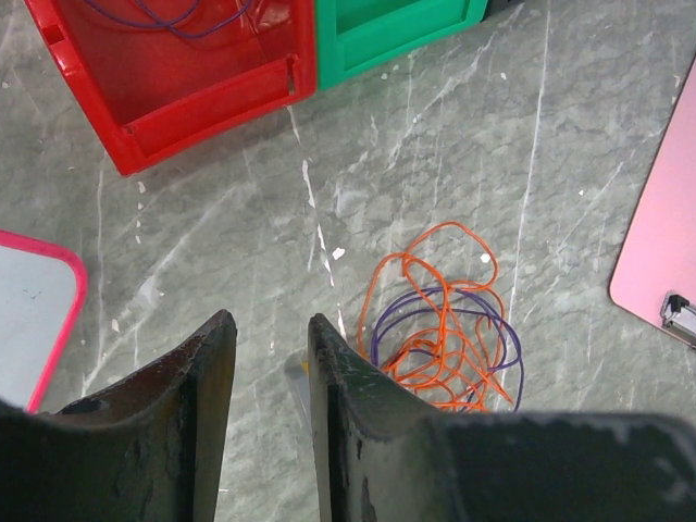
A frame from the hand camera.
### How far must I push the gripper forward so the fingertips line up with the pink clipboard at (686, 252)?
Roughly 6.7 in.

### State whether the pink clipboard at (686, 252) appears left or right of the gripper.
Right.

